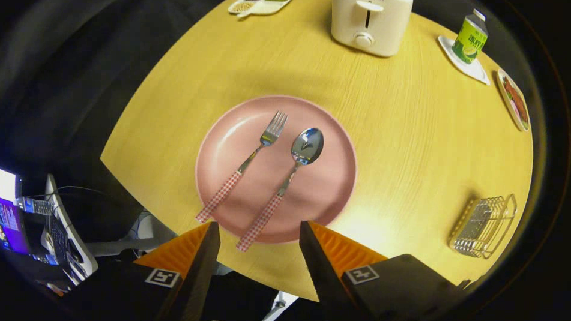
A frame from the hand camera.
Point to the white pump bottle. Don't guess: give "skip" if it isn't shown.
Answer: skip
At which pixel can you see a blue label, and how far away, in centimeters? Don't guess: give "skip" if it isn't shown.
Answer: skip
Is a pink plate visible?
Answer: Yes.
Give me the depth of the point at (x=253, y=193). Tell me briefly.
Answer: About 26.0 cm.
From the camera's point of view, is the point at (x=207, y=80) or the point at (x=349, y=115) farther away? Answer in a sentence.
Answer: The point at (x=207, y=80) is further.
